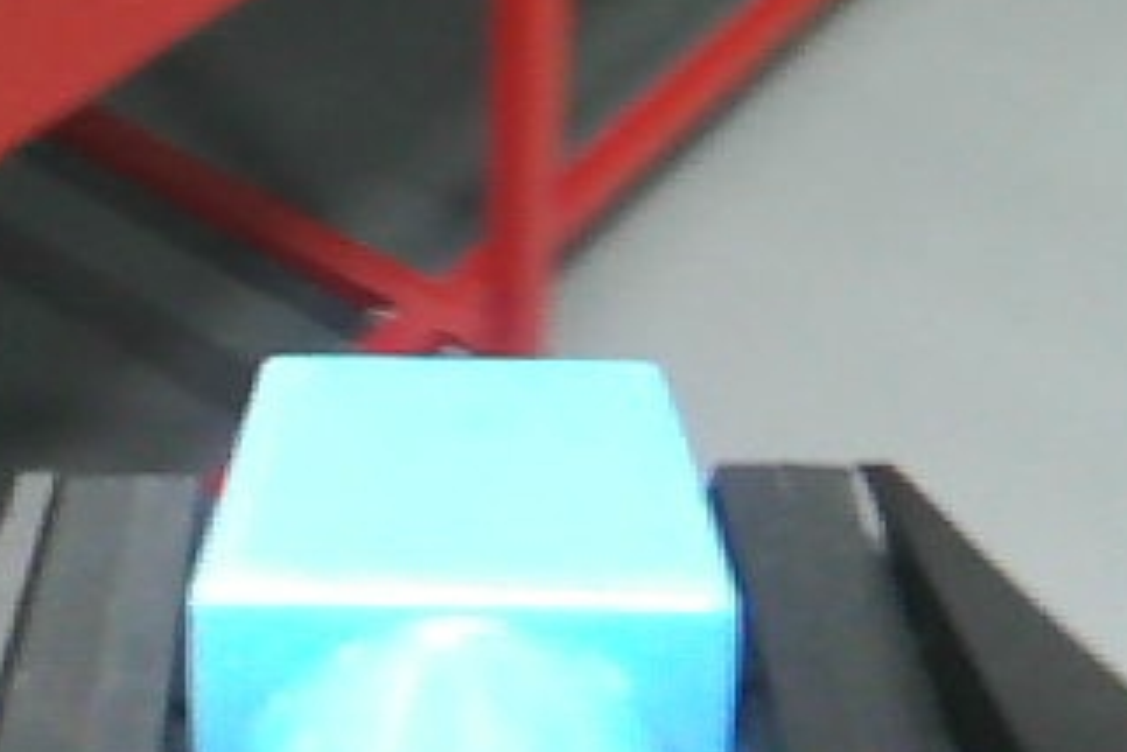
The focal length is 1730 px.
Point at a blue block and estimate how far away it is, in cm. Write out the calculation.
Location: (463, 606)
Edges: (192, 683), (734, 695)
Apparent size = sqrt((734 - 192)^2 + (695 - 683)^2) = 542 px
Actual size: about 3.1 cm
Distance from the camera = focal length * actual size / apparent size = 1730 * 3.1 / 542 = 9.9 cm
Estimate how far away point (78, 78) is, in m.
0.816
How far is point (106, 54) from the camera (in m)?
0.837
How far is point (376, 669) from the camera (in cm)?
9.7
